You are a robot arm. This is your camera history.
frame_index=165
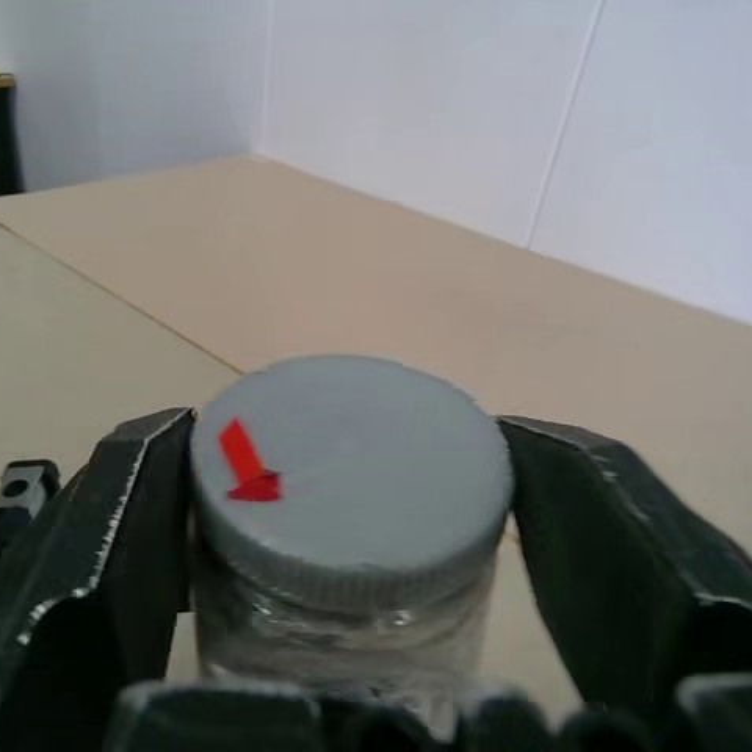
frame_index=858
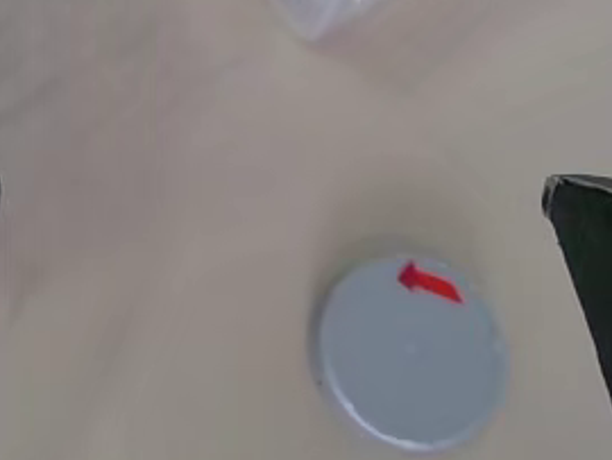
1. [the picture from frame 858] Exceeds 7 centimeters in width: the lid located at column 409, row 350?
No
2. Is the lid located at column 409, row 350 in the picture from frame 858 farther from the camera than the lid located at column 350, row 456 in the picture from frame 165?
Yes
